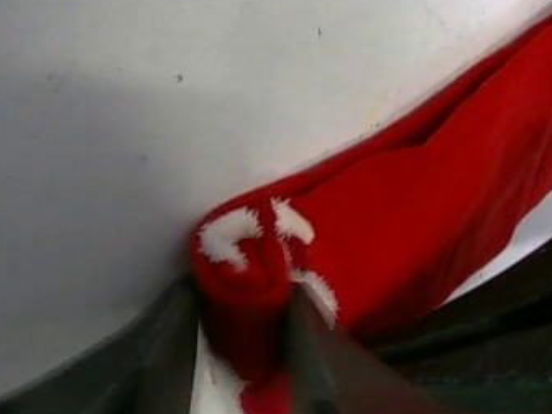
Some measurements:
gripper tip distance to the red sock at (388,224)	4.9cm
